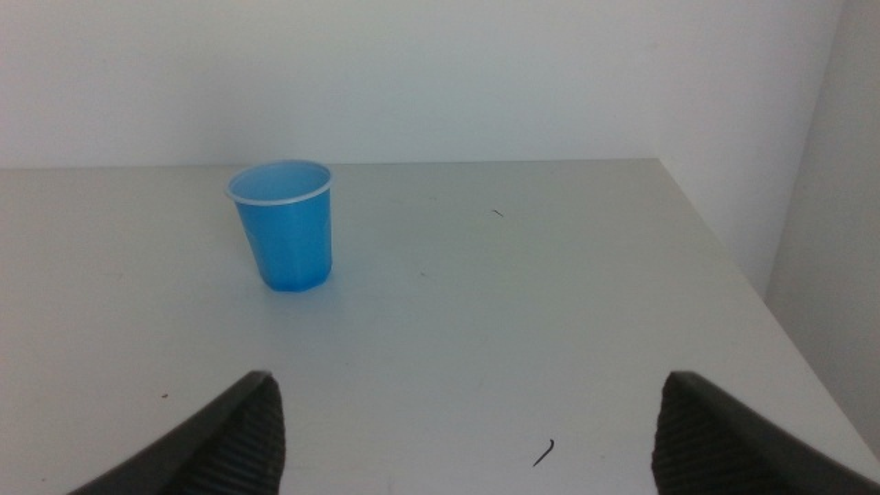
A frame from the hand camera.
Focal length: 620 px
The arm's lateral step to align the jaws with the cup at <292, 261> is 108 millimeters to the left.
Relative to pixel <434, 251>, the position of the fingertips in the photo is lower.
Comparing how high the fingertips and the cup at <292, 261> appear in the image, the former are lower.
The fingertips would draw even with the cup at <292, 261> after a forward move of 298 millimeters.
